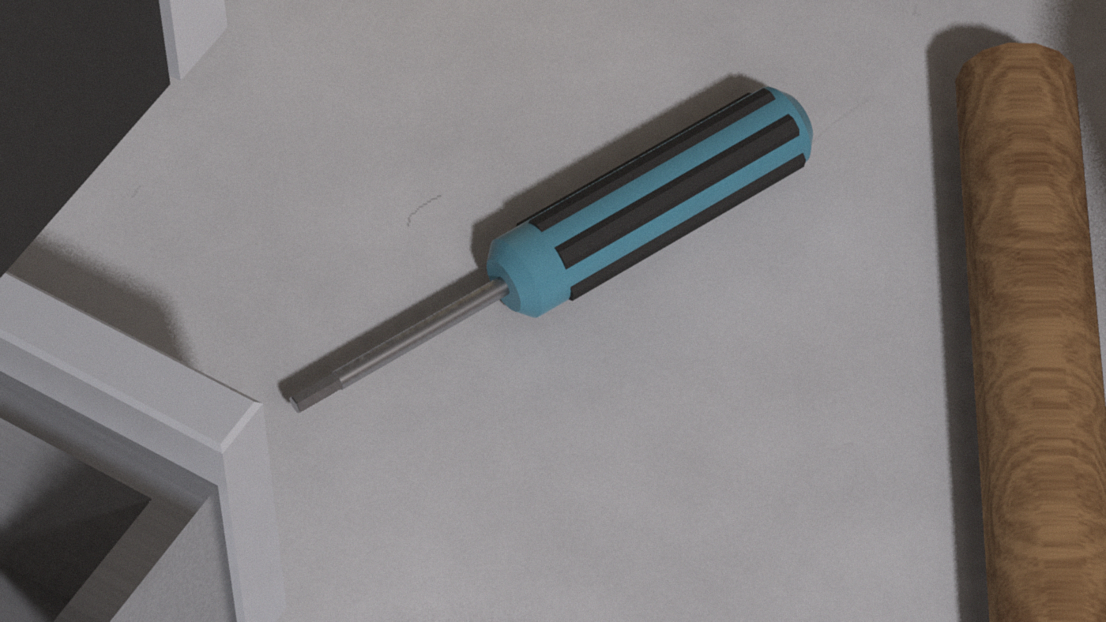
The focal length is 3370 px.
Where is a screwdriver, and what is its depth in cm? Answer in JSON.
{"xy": [617, 220], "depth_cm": 67.0}
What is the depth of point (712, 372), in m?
0.670
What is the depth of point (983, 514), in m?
0.634
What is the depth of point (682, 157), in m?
0.679
